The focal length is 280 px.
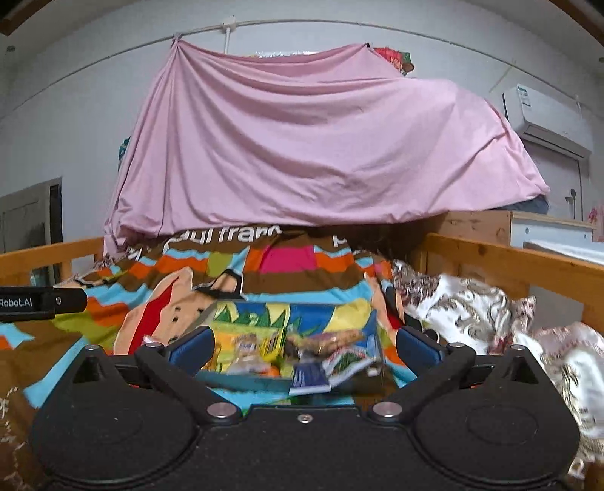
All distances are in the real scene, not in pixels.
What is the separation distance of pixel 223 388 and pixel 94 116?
159.4 cm

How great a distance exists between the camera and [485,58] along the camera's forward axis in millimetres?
1075

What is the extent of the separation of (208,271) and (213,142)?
55.3cm

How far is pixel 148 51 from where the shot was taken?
102.8 centimetres

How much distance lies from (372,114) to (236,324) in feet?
2.332

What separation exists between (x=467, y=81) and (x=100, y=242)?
6.148 feet

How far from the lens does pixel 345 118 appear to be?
803mm

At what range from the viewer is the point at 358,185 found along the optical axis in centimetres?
78.5

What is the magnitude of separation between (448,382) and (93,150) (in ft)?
5.577

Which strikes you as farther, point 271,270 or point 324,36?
point 324,36

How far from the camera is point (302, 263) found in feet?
2.399

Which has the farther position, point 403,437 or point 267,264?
point 267,264

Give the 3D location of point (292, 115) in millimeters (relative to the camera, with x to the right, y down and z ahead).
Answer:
(-43, -484, 858)

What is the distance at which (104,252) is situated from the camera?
0.836 m

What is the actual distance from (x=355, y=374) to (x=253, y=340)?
17.5 cm

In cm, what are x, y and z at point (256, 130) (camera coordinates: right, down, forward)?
(-16.9, -44.9, 89.4)

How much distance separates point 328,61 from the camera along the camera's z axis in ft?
3.481

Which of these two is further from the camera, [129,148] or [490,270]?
[129,148]

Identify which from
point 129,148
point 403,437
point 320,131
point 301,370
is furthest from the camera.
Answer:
point 129,148

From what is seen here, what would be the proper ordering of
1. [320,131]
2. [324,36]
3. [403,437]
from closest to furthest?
[403,437], [320,131], [324,36]

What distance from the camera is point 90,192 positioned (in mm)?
1148

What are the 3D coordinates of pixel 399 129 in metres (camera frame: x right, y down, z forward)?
(0.280, -0.387, 0.741)

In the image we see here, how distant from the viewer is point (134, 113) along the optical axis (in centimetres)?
109.0
